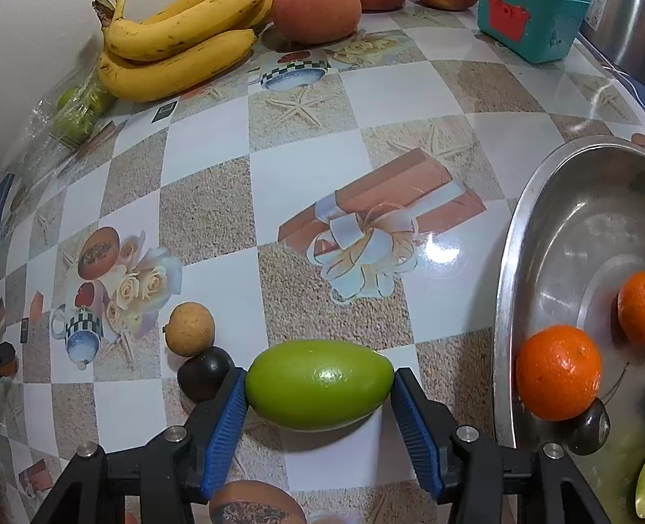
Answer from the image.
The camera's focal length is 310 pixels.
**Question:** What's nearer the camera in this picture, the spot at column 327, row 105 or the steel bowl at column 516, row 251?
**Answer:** the steel bowl at column 516, row 251

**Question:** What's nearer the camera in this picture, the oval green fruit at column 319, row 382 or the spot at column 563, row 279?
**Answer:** the oval green fruit at column 319, row 382

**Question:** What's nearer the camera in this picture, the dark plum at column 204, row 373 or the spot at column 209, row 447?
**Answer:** the spot at column 209, row 447

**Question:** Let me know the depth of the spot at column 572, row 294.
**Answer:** 12.0 cm

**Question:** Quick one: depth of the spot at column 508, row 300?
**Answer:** 9.8 cm

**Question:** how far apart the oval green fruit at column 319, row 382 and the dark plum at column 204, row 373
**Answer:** 5.3 cm

